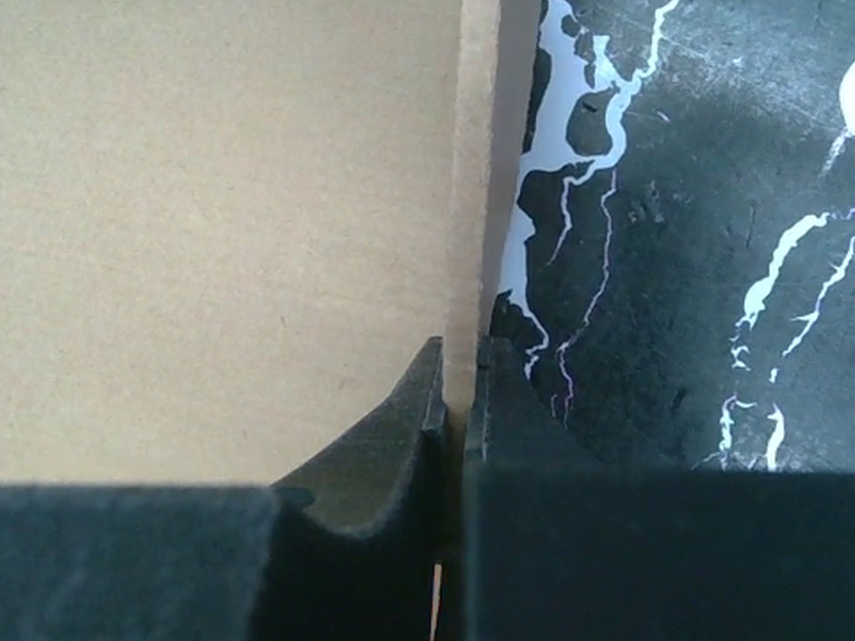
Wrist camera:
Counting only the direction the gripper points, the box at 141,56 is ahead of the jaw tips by 6.4 cm.
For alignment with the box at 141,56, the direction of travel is left.
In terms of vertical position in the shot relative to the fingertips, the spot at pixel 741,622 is further down.
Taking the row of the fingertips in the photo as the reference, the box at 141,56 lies above it.
